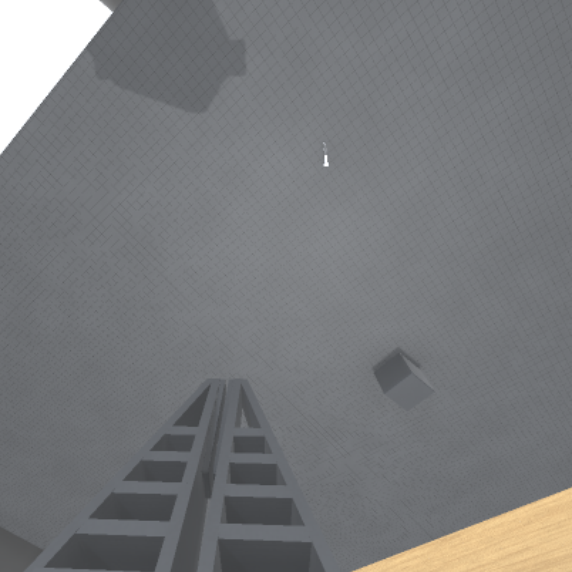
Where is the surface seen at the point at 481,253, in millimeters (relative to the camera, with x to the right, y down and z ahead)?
(221, -35, 395)

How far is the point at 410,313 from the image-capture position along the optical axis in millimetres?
421

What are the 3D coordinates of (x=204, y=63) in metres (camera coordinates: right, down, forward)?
(-0.079, -0.206, 0.298)

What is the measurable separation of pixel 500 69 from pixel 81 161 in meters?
0.416

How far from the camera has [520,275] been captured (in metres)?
0.410

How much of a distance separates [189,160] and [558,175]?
0.383 metres

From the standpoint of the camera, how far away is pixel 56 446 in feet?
1.561

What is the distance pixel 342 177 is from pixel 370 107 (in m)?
0.067

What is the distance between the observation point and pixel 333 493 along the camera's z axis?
0.554 metres

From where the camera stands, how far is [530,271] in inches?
16.09

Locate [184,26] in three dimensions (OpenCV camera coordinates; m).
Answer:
(-0.094, -0.232, 0.286)

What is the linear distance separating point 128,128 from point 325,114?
19.6 cm

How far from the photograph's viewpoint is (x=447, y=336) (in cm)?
43.8

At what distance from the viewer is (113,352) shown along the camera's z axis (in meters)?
0.414

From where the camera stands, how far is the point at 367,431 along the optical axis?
0.500 meters

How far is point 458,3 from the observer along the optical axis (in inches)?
11.81
